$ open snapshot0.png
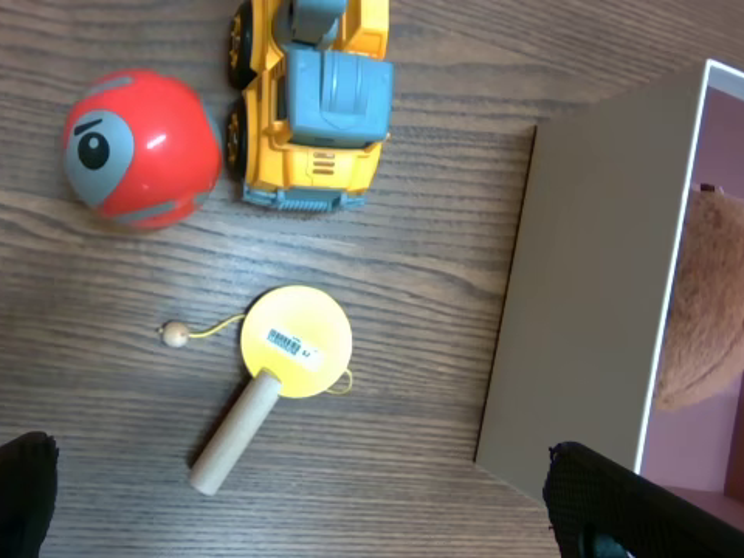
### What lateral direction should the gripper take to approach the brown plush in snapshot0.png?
right

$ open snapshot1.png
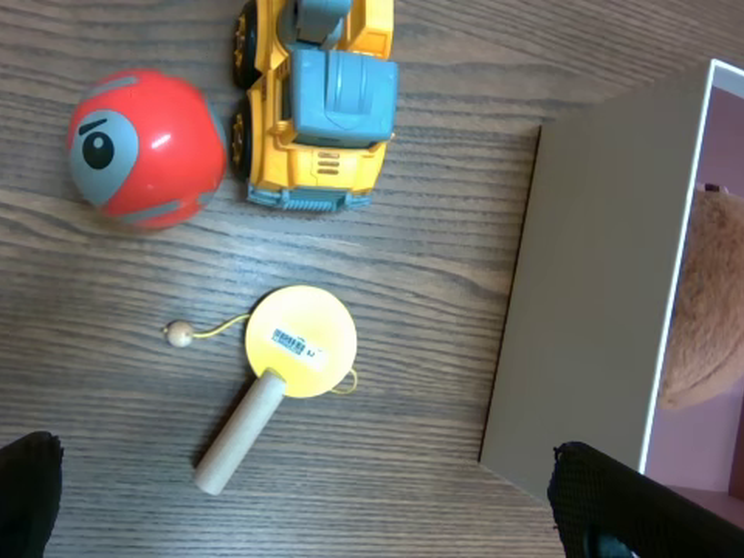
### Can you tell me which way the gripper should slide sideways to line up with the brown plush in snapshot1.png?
right

